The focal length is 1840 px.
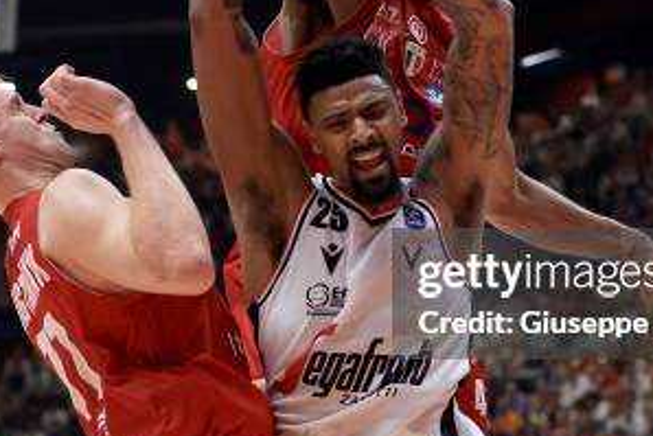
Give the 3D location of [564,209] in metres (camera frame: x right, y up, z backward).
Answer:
(0.66, 0.02, -5.15)

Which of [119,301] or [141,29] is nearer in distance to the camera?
[119,301]

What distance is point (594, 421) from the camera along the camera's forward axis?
46.1 ft

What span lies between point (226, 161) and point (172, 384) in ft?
1.52

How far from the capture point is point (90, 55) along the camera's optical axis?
70.2ft

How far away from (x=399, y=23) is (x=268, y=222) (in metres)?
1.31

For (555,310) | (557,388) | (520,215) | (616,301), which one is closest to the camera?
(520,215)

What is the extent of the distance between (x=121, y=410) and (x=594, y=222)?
199 cm

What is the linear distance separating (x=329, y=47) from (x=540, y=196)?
149 centimetres

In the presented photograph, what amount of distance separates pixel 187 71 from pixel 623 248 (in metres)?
16.7

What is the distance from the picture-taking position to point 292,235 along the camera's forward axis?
12.1 feet

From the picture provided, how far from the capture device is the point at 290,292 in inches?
146

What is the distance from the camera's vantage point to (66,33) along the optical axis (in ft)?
69.6

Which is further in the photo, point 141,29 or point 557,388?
point 141,29

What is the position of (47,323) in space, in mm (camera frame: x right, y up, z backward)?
(-564, -212, -3707)

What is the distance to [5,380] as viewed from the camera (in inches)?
762

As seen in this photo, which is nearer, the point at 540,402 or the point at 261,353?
the point at 261,353

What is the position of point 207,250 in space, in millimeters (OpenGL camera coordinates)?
(-226, -62, -3484)

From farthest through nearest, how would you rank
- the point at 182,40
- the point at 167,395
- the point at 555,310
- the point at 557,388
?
the point at 182,40
the point at 557,388
the point at 555,310
the point at 167,395

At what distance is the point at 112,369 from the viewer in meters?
3.62

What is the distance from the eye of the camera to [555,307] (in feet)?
28.3

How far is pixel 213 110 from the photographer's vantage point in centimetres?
368

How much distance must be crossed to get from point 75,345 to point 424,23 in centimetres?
170
